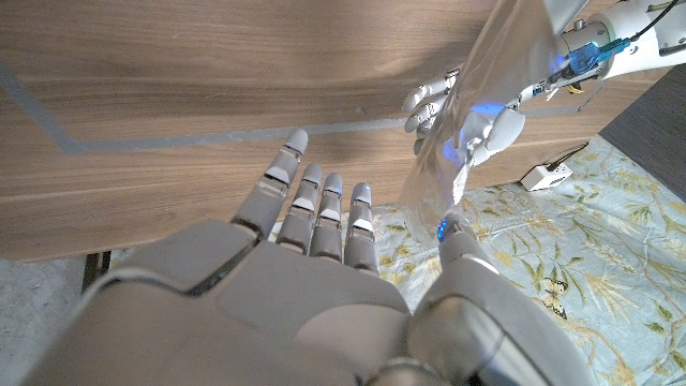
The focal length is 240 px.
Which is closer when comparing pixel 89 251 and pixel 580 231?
pixel 89 251

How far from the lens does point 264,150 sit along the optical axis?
424 millimetres

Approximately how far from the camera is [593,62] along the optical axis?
25.6cm

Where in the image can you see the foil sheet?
(471, 118)

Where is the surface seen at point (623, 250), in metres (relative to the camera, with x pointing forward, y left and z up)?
(0.620, -0.718, -0.118)

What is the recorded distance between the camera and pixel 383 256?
567 millimetres

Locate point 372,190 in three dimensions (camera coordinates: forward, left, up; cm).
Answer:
(61.8, -6.4, 2.6)

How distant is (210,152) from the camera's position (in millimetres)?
395

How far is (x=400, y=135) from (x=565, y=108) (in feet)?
1.506

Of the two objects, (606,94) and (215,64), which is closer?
(215,64)

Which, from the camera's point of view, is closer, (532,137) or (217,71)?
(217,71)

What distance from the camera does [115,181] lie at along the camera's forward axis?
1.263 feet

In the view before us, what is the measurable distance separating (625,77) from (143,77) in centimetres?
97.5

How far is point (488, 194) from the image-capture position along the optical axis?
30.27 inches

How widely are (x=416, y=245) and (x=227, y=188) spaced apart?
1.443 ft

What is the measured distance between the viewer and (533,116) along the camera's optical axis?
1.918 feet

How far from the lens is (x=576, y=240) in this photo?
0.632 metres

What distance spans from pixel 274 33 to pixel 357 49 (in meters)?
0.113
